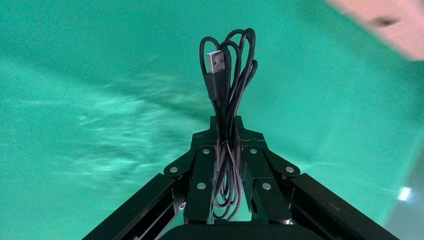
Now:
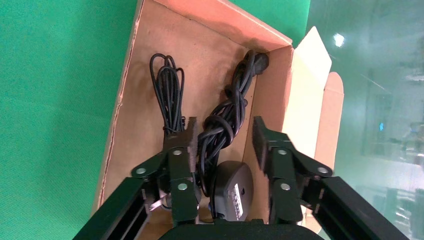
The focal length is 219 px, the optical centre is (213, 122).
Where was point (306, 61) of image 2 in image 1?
out of view
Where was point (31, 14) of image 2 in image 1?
out of view
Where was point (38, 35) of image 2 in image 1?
out of view
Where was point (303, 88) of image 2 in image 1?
out of view
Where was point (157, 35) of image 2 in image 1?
out of view
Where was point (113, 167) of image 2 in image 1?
out of view
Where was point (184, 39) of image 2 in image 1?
out of view
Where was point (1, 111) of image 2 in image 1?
out of view
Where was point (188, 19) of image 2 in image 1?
out of view
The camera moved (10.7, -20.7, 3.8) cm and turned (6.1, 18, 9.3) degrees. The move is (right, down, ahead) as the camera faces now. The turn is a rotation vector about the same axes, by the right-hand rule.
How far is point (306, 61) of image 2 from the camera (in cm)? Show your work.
Same point in image 1: out of view, so can't triangulate
Estimated depth: about 32.2 cm
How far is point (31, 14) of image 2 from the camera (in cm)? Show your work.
Same point in image 1: out of view, so can't triangulate
Estimated depth: about 16.3 cm
